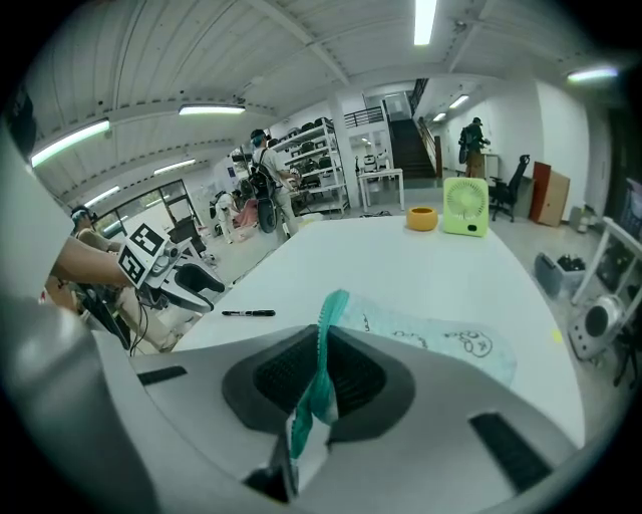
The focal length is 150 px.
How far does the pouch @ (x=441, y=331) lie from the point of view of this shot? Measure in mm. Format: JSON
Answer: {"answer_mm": 170}
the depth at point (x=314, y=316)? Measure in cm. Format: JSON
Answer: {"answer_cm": 26}
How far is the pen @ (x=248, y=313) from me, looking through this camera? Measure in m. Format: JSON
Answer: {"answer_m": 0.29}
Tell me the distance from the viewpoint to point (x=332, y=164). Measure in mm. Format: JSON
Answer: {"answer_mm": 2689}
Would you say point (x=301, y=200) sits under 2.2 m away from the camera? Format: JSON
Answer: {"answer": false}
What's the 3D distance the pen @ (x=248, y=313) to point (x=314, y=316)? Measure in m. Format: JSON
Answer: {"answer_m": 0.15}
